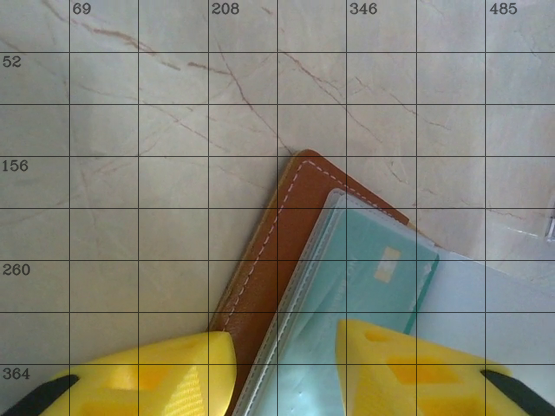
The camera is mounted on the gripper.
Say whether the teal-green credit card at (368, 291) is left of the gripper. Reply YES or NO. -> NO
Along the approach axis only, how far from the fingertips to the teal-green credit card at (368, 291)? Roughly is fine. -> approximately 2 cm
